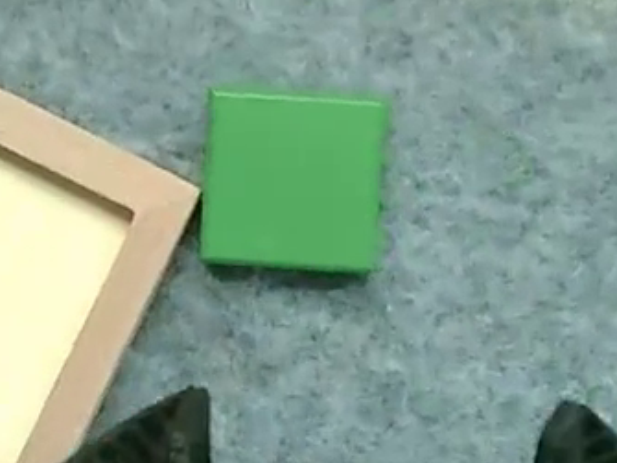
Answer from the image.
A gripper closing on the green square needs an opening of about 35mm.
In camera coordinates, the green square has a depth of 161mm.
